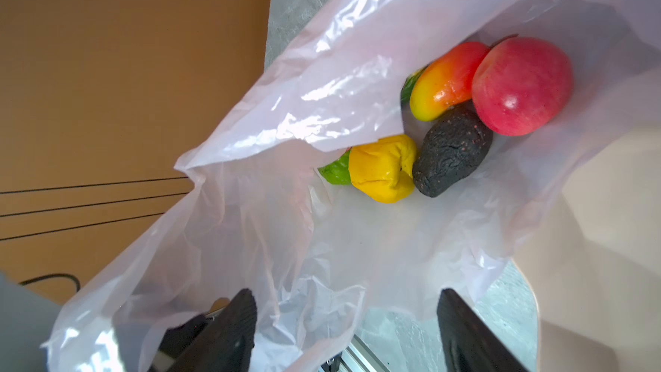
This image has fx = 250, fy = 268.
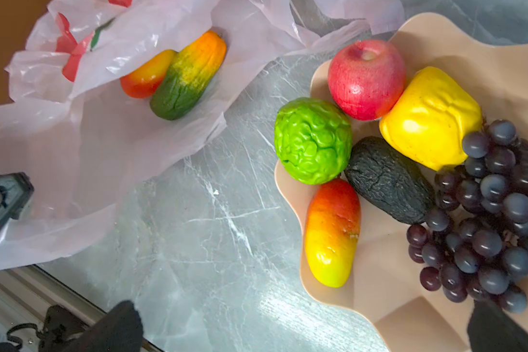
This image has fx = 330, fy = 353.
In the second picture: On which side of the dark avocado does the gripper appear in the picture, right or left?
Left
